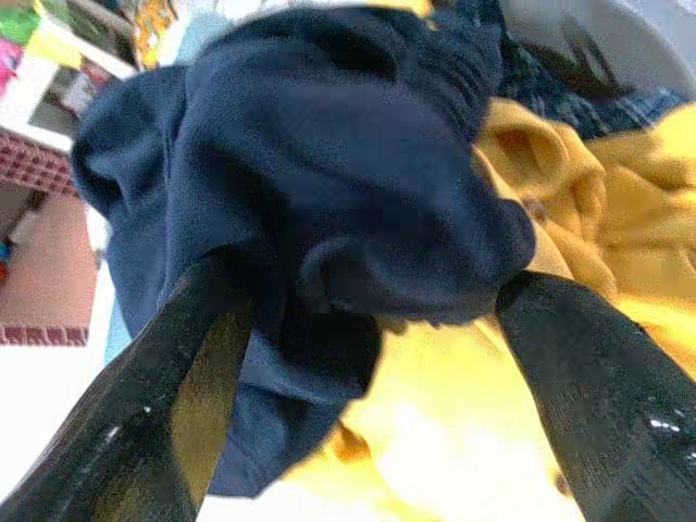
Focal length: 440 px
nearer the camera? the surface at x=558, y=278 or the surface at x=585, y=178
The surface at x=558, y=278

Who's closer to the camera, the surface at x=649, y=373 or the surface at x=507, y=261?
The surface at x=649, y=373

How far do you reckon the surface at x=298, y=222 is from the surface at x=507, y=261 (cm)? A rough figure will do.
5 centimeters

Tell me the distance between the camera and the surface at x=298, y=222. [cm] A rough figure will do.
10 centimeters

